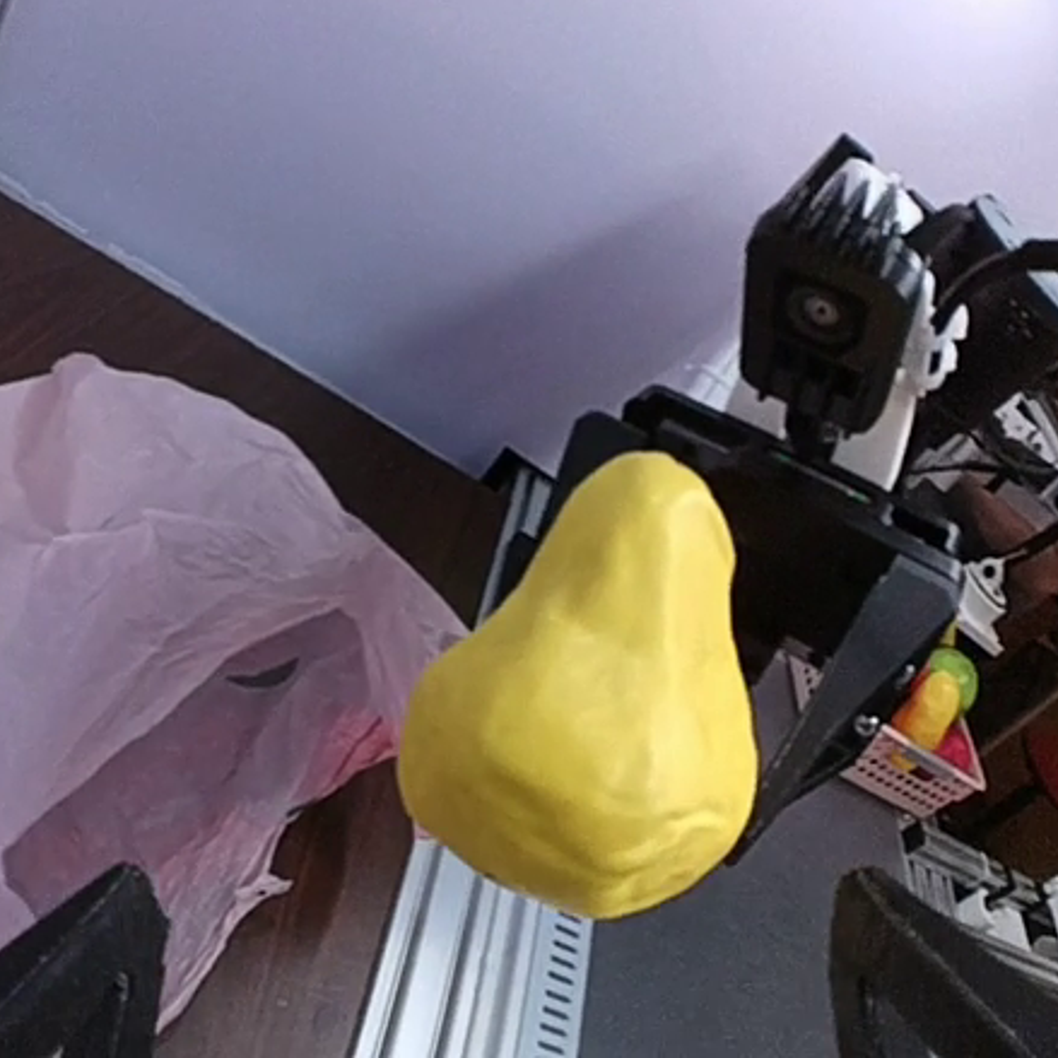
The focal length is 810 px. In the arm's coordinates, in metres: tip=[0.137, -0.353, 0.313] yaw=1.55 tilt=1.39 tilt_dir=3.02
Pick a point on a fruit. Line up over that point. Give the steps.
Fruit: at (577, 757)
Spot straight below the gripper: below the picture
Offset right in the picture ≈ 0.013 m
Offset up in the picture ≈ 0.031 m
Picture right, in the arm's axes = (cos(yaw), sin(yaw)) = (cos(1.55), sin(1.55)) = (0.021, 1.000)
Picture up, in the arm's axes = (-sin(yaw), cos(yaw)) = (-1.000, 0.021)
Move = offset right · picture right + offset up · picture up = 0.013 · (0.021, 1.000) + 0.031 · (-1.000, 0.021) = (-0.031, 0.014) m
New position = tip + move = (0.137, -0.353) + (-0.031, 0.014) = (0.106, -0.339) m
Length of the move = √((-0.031)² + 0.014²) = 0.034 m
Lined up before moving (within 0.02 m)? 0.034 ≥ 0.02, so no
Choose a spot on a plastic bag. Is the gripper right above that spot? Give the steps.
Plastic bag: at (42, 635)
Spot straight below the gripper: below the picture
Offset right in the picture ≈ -0.088 m
Offset up in the picture ≈ 0.106 m
Picture right, in the arm's axes = (cos(yaw), sin(yaw)) = (cos(1.55), sin(1.55)) = (0.021, 1.000)
Picture up, in the arm's axes = (-sin(yaw), cos(yaw)) = (-1.000, 0.021)
Move = offset right · picture right + offset up · picture up = -0.088 · (0.021, 1.000) + 0.106 · (-1.000, 0.021) = (-0.108, -0.086) m
New position = tip + move = (0.137, -0.353) + (-0.108, -0.086) = (0.029, -0.439) m
Length of the move = √((-0.108)² + (-0.086)²) = 0.138 m
Lined up (within 0.02 m)? 0.138 ≥ 0.02, so no
